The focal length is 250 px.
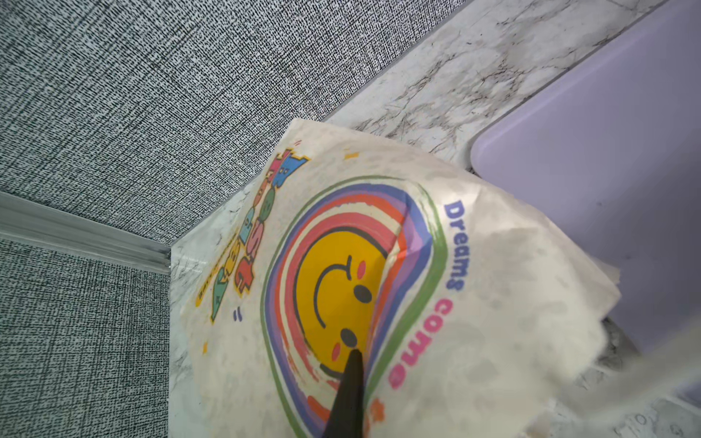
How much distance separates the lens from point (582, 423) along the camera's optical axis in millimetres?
167

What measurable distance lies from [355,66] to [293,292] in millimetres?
404

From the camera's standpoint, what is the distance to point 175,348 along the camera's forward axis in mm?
364

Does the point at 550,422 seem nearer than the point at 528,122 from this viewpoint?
Yes

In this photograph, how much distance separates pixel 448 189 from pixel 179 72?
40.9cm

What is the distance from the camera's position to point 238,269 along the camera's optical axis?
7.09 inches

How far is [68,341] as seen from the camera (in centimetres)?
34.6

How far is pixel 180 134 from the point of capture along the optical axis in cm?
38.4

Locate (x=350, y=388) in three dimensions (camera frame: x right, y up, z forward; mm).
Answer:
(-2, -44, 70)

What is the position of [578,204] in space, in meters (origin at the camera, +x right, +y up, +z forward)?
(0.191, 0.014, 0.210)

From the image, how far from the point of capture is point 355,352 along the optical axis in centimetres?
7.9

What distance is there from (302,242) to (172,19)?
0.347 meters

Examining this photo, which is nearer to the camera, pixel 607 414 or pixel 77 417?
pixel 607 414

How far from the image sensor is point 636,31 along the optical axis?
24.4cm

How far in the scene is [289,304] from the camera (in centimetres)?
12.0

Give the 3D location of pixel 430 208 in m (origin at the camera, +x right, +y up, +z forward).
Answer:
(0.025, 0.004, 0.084)

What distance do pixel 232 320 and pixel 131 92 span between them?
35.3 centimetres

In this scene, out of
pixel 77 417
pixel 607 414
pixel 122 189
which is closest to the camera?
pixel 607 414

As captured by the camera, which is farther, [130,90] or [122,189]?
[122,189]

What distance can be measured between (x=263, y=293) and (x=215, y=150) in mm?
360

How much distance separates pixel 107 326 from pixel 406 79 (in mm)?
589

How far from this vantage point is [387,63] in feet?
1.261

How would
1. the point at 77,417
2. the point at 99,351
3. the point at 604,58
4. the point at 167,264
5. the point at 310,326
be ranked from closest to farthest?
1. the point at 310,326
2. the point at 604,58
3. the point at 77,417
4. the point at 99,351
5. the point at 167,264
